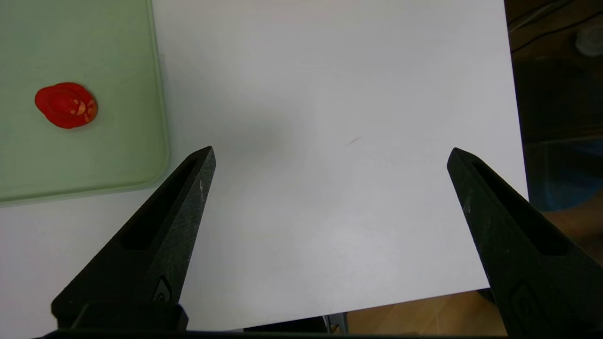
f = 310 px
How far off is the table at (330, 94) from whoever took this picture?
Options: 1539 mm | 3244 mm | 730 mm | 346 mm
346 mm
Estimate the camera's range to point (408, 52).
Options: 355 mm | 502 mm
355 mm
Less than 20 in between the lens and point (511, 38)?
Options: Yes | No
No
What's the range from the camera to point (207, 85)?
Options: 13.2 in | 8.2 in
13.2 in
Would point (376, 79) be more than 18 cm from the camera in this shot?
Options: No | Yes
Yes
